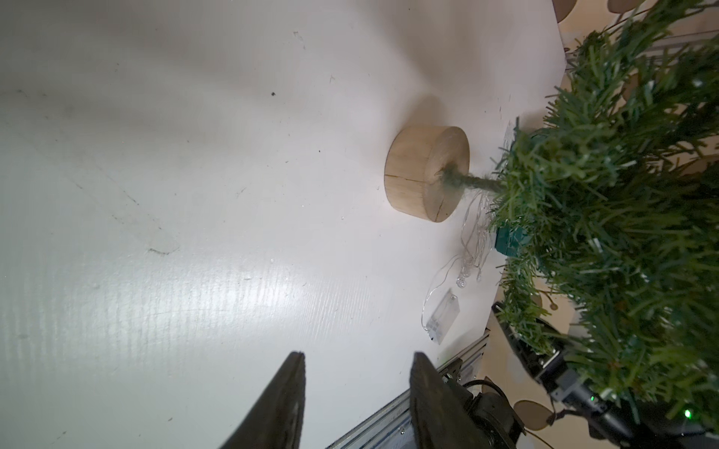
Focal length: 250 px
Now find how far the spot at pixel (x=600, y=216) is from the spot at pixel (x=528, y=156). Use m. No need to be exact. roughly 0.10 meters
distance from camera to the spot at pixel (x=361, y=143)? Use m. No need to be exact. Somewhere near 0.24 meters.
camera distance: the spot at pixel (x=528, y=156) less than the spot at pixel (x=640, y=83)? Yes
